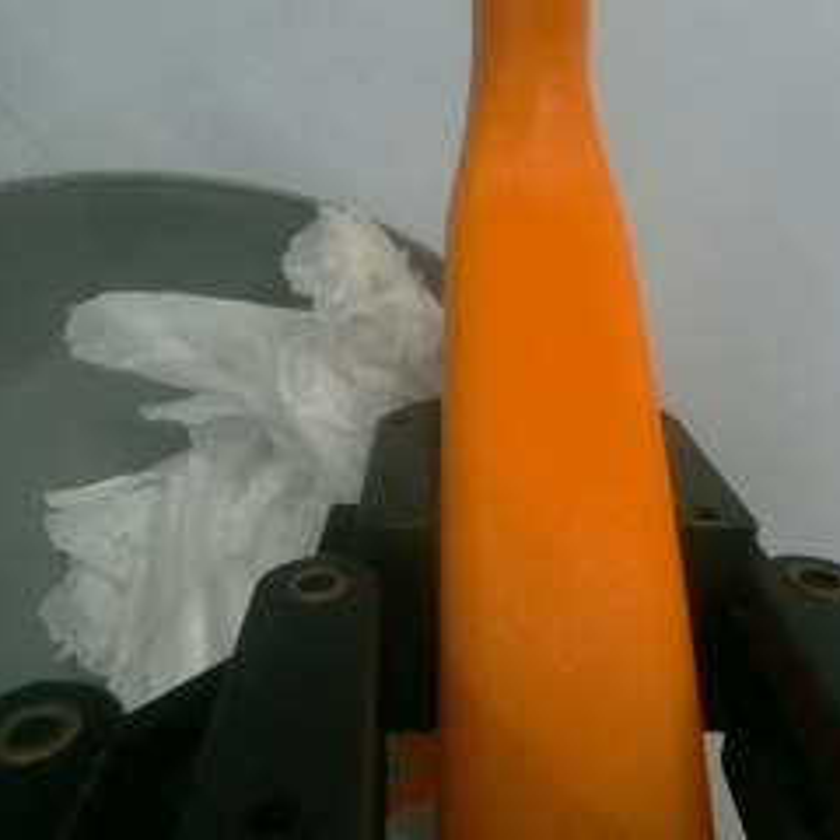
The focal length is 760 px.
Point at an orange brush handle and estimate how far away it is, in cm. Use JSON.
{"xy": [572, 719], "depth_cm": 6.6}
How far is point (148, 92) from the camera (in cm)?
23.0
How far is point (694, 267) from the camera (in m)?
0.178
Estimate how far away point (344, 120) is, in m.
0.216
